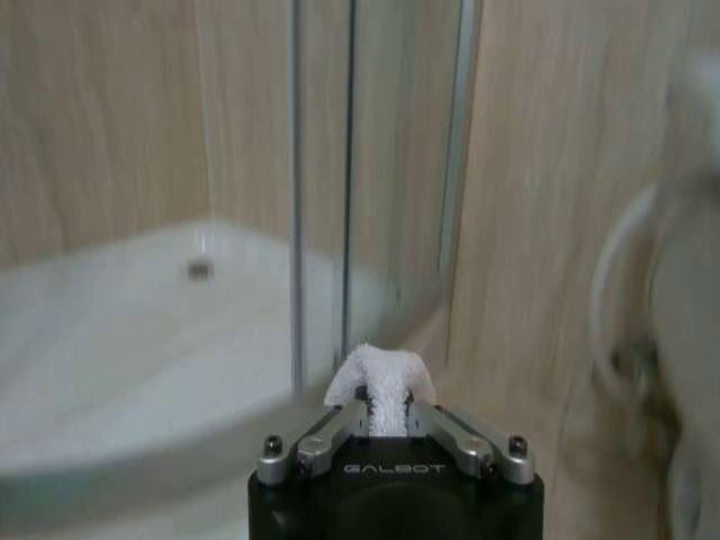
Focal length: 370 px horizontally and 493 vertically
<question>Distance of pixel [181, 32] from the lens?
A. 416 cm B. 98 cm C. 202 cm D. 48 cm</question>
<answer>B.</answer>
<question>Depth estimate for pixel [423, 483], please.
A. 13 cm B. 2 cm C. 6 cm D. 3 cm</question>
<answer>A.</answer>
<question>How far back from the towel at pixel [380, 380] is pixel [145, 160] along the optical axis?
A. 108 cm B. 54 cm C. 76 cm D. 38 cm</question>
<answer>C.</answer>
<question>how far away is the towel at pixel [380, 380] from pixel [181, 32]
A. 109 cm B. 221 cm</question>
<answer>A.</answer>
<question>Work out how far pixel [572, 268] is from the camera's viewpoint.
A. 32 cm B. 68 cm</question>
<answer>B.</answer>
